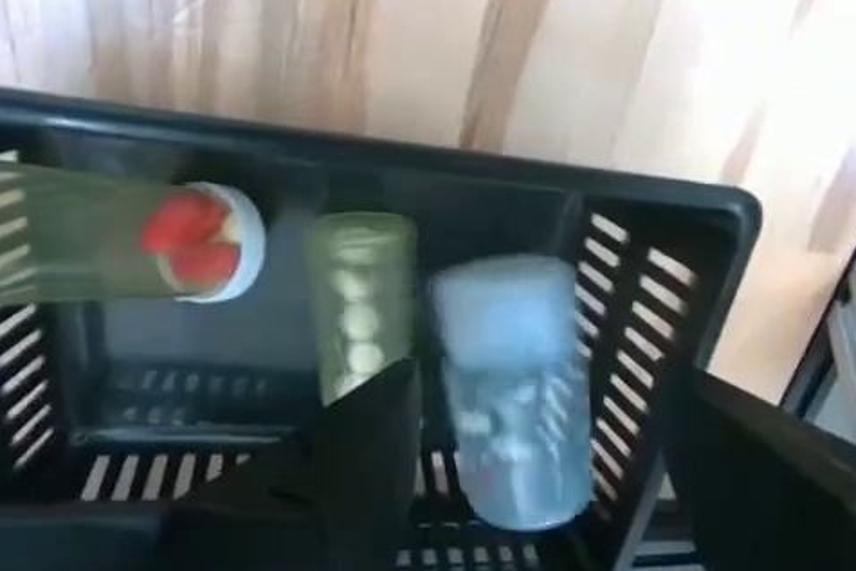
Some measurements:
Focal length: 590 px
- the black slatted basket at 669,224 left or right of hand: right
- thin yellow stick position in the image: not in the image
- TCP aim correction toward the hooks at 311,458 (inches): hooks not found
